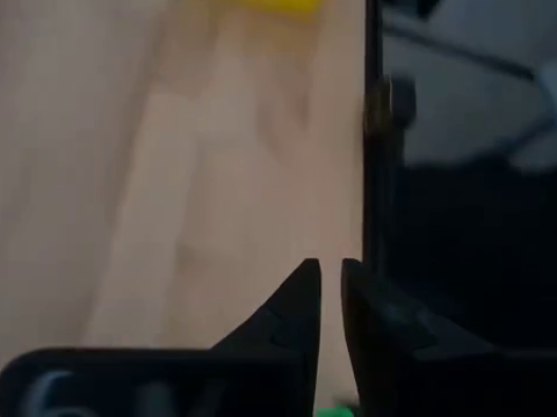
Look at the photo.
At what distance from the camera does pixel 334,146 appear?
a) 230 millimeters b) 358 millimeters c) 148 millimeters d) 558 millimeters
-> b
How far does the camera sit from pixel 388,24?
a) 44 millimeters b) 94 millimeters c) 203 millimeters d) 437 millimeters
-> d
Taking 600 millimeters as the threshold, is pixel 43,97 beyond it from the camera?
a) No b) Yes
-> a
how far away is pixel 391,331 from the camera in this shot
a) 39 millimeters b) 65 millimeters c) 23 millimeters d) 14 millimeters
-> b
